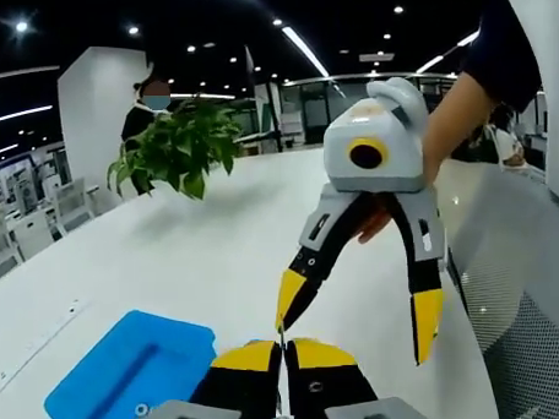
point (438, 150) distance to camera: 221 mm
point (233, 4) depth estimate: 2631 mm
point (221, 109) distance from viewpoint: 688 mm
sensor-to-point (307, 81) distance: 5320 mm
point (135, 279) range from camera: 409 mm
